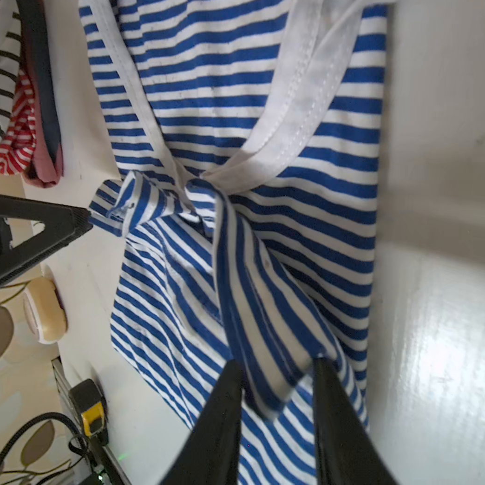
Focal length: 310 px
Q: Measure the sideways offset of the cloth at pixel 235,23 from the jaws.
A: 1.6 centimetres to the left.
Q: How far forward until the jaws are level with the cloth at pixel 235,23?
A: Roughly 8.8 centimetres.
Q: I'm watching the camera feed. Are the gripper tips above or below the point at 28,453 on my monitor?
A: Above.
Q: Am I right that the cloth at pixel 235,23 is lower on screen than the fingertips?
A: No.
